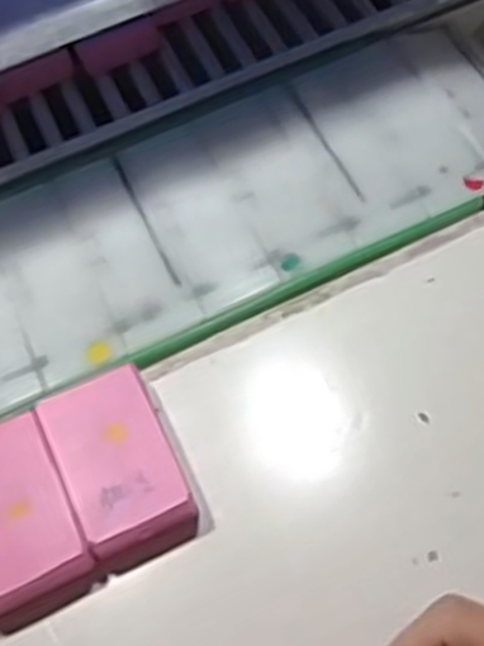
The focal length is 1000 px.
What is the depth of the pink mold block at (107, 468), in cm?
40.9
